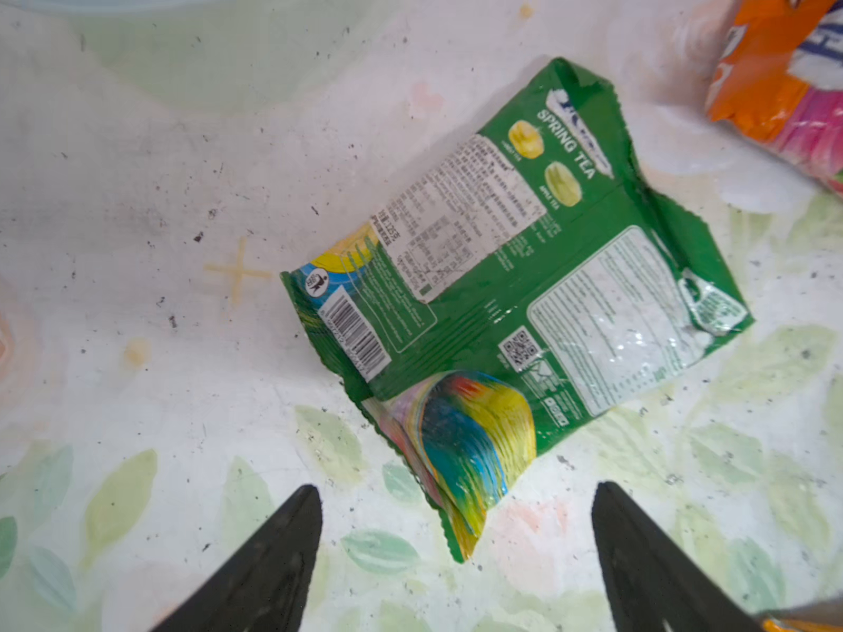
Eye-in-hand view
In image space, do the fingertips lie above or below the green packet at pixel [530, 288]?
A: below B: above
A
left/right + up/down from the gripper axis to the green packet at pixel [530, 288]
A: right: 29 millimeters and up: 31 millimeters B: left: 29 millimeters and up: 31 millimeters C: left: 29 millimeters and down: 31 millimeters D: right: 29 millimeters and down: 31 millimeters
A
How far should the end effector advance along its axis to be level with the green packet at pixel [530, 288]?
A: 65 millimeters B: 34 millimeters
A
